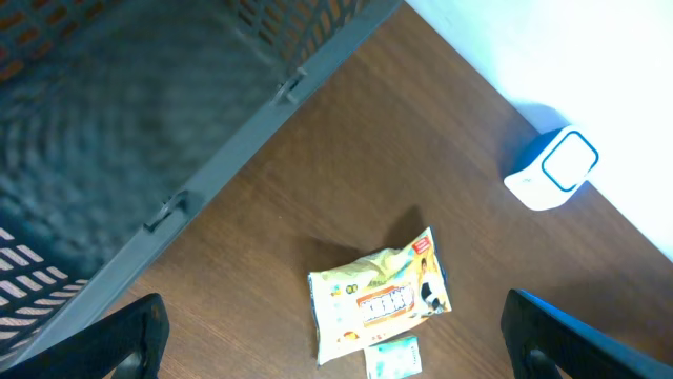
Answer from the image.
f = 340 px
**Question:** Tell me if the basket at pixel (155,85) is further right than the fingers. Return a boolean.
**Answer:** false

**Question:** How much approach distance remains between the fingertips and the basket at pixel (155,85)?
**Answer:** 14.6 in

